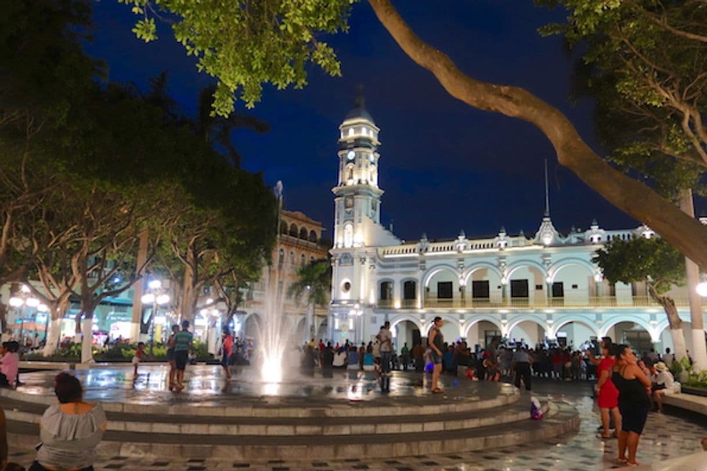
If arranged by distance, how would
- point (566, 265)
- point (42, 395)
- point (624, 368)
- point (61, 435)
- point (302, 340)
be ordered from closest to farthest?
point (61, 435) → point (624, 368) → point (42, 395) → point (566, 265) → point (302, 340)

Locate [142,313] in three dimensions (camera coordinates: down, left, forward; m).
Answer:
(4.89, 13.17, 33.50)

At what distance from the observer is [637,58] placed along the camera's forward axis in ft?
32.0

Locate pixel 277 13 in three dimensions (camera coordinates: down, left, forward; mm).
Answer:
(-2901, 991, 7020)

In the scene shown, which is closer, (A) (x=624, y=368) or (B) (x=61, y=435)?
(B) (x=61, y=435)

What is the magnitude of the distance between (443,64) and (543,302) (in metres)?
31.1

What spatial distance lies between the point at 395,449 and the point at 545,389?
1248cm

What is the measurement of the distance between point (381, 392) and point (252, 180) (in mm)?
12993

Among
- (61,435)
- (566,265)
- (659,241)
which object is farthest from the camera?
(566,265)

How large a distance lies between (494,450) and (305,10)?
631 centimetres

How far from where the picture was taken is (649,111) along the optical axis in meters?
11.1

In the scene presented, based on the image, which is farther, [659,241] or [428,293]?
[428,293]

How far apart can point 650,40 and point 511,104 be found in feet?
17.8

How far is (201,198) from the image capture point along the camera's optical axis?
1847cm

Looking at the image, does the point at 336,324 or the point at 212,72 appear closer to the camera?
the point at 212,72

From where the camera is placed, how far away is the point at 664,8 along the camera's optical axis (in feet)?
28.1

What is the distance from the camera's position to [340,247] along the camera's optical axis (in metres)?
40.0

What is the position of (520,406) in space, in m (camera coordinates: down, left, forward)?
(3.26, -3.18, 10.20)

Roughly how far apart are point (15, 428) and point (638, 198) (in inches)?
307

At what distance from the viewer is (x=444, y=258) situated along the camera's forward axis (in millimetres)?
36906

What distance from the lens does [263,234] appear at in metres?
23.1

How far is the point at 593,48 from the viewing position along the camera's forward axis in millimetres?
9695

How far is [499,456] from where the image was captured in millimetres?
7062
